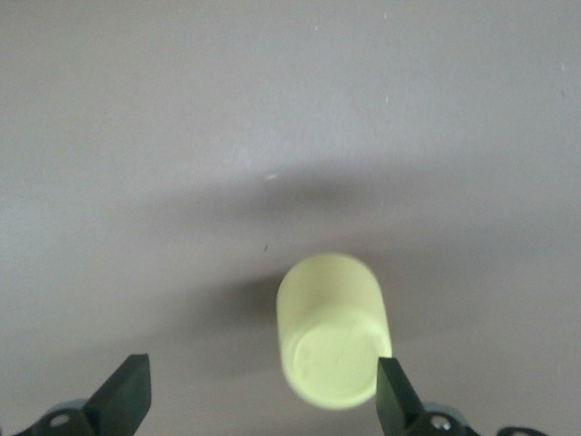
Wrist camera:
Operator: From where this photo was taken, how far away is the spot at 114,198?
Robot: around 0.273 metres
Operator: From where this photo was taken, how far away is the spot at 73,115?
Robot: around 0.267 metres
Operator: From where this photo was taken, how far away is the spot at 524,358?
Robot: around 0.274 metres
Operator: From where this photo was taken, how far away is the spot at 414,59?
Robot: around 0.254 metres
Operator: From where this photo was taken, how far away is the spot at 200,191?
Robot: around 0.270 metres
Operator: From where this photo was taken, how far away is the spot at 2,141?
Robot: around 0.271 metres
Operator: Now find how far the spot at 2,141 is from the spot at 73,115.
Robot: around 0.055 metres
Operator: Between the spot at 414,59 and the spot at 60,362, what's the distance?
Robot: around 0.337 metres
